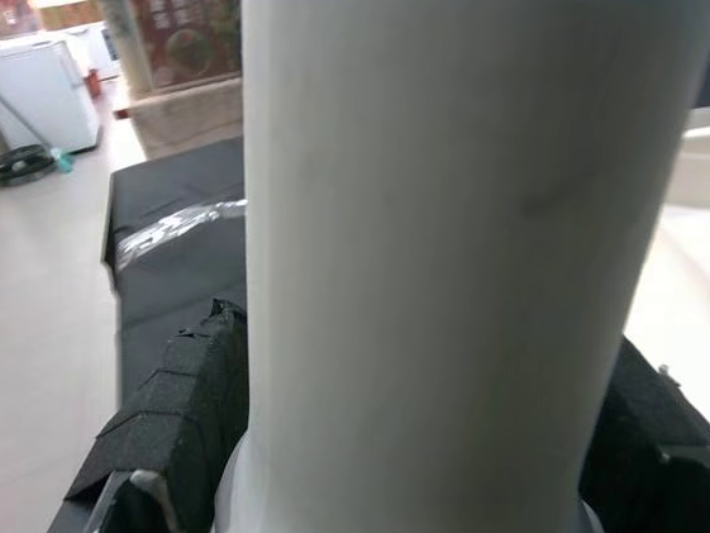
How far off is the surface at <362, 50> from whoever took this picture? 5.0 cm
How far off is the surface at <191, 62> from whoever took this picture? 105.5 cm
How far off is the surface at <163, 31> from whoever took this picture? 101.3 cm
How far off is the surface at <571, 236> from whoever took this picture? 5.4 cm
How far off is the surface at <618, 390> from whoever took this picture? 6.8 cm
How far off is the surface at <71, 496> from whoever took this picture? 5.8 cm
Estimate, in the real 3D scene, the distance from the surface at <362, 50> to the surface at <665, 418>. 5.7 cm
